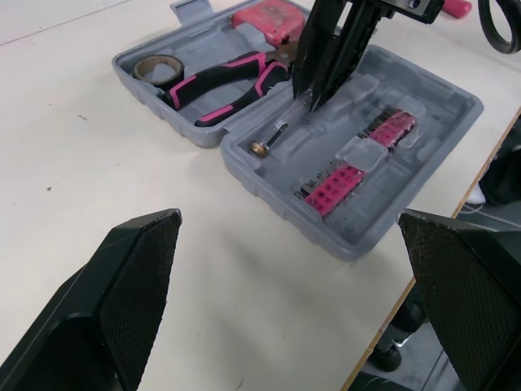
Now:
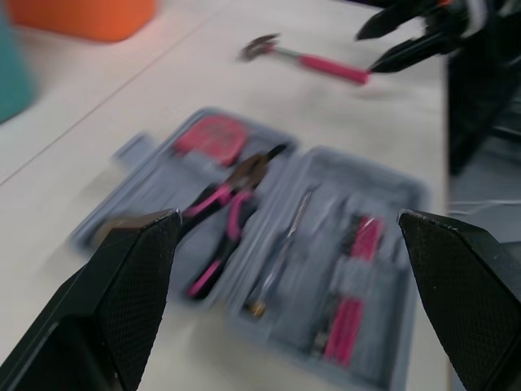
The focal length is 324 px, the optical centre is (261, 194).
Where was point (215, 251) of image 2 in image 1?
[235, 100]
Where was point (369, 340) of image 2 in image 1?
[356, 206]
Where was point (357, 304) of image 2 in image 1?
[356, 173]
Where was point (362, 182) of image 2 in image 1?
[408, 87]
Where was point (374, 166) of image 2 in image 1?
[428, 75]
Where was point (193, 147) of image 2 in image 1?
[248, 20]
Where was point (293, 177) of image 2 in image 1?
hidden
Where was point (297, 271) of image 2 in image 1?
[307, 136]
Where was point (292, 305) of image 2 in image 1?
[291, 158]
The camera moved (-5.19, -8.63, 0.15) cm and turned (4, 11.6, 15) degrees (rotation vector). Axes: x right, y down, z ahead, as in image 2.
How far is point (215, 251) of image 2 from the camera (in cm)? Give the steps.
Match in image 1: (235, 100)
Lens distortion: small
Corrected for the turn = (235, 100) rotated by (-4, -11.6, -15) degrees = (147, 139)
Disparity in y = 139 - 251 = -112 px
Pixels from centre = 139 - 194 = -55 px
Depth = (focal length * move down - pixels from centre * move ahead) / disparity = (324 * (-8.63) - (-55) * 0.15) / (-112) = (-2796.12 - (-8.25)) / (-112) = -2787.87 / (-112) = 24.9 cm
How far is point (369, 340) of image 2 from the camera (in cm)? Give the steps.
Match in image 1: (356, 206)
Lens distortion: small
Corrected for the turn = (356, 206) rotated by (-4, -11.6, -15) degrees = (291, 212)
Disparity in y = 212 - 340 = -128 px
Pixels from centre = 212 - 194 = 18 px
Depth = (focal length * move down - pixels from centre * move ahead) / disparity = (324 * (-8.63) - 18 * 0.15) / (-128) = (-2796.12 - 2.7) / (-128) = -2798.82 / (-128) = 21.9 cm
